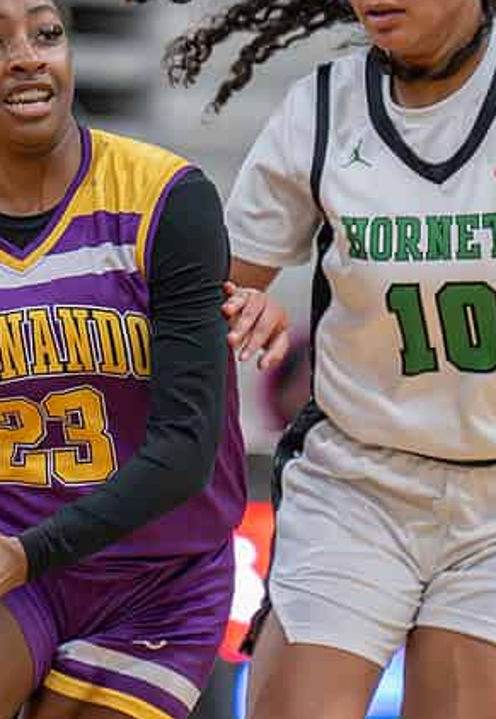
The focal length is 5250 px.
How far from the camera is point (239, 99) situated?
2645 centimetres

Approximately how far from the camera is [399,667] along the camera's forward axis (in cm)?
1287

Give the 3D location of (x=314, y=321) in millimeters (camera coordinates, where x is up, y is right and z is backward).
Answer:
(55, 95, -7486)

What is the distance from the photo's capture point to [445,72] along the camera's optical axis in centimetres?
736

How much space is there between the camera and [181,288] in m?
7.20

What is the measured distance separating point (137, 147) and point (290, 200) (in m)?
0.25

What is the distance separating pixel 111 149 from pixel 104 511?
2.71 ft

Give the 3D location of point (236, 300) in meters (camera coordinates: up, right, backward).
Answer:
(0.08, -0.02, -7.18)

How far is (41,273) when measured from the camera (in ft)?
23.8

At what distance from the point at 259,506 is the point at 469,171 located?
579 cm

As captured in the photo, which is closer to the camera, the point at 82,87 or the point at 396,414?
the point at 396,414

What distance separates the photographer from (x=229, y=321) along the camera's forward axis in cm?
732

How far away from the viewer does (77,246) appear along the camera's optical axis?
729 cm

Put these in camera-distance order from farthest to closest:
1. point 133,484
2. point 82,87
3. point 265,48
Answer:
point 82,87
point 265,48
point 133,484

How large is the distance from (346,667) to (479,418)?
0.39m

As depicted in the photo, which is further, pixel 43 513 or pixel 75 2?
pixel 75 2

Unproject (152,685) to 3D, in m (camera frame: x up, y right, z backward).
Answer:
(-0.45, -0.13, -7.31)

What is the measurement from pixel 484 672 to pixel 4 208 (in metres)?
0.99

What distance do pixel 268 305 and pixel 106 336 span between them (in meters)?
0.23

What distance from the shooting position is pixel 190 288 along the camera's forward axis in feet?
23.6

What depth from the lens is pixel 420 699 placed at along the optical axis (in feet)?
23.5

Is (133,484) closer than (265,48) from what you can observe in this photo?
Yes

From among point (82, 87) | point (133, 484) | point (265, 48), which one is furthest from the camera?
point (82, 87)
